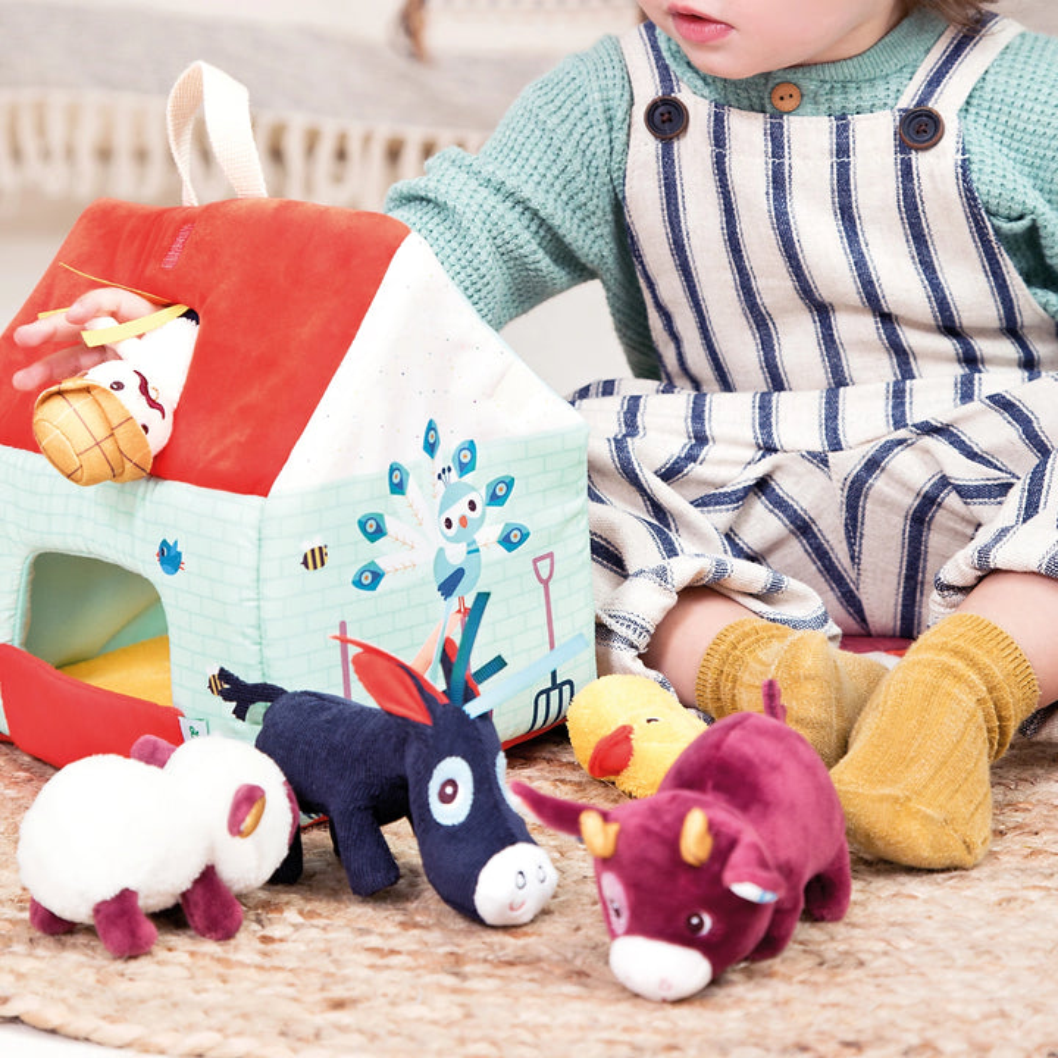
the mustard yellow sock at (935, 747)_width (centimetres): 5.7
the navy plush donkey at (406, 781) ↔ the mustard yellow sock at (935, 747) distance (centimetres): 22.3
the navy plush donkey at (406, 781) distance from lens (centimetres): 88.1
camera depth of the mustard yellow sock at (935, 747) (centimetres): 93.1
